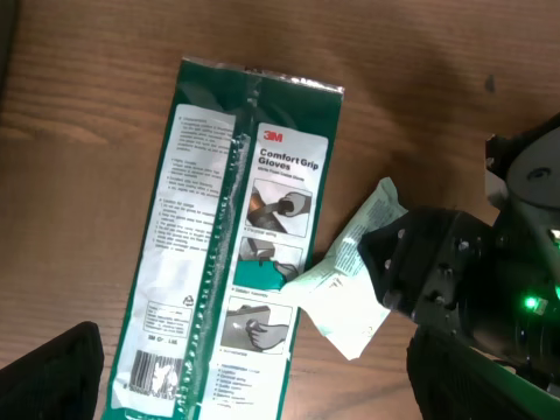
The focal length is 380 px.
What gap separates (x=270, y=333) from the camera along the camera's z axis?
0.291m

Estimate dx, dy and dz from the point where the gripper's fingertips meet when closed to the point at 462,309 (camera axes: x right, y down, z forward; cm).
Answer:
(10.3, 1.8, 10.8)

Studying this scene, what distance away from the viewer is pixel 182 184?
0.290 m

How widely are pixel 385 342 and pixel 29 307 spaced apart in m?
0.284

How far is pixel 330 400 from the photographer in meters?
0.309

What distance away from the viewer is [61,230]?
283 mm

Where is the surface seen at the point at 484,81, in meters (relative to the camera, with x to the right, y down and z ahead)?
(0.185, -0.117, 0.355)

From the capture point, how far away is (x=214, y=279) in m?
0.286

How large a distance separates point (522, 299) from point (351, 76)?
0.226 metres

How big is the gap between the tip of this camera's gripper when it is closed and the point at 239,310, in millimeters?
199

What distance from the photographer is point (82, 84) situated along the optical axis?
0.294 meters

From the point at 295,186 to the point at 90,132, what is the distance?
17.0cm

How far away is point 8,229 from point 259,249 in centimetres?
19.5

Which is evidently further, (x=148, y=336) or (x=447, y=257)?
(x=148, y=336)

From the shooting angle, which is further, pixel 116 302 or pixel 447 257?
pixel 116 302

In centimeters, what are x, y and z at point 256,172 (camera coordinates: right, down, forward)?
(-1.9, -3.0, 30.1)

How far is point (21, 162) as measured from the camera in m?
0.281

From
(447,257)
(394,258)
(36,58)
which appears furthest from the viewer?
(36,58)

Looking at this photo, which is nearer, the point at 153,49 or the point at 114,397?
the point at 114,397

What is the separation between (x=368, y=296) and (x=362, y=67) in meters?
0.196

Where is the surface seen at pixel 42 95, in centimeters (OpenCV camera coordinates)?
(-19.0, -9.2, 28.8)

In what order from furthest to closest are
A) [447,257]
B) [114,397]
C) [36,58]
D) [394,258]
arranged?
[36,58] > [114,397] > [394,258] > [447,257]

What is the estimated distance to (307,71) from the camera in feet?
1.073

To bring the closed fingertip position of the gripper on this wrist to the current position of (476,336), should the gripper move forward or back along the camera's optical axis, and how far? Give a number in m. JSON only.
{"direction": "forward", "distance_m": 0.103}

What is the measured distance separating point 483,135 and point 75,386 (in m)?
0.367

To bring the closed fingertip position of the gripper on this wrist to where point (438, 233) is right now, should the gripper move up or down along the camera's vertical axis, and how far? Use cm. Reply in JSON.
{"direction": "up", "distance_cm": 2.1}

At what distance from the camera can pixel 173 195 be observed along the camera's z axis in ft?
0.944
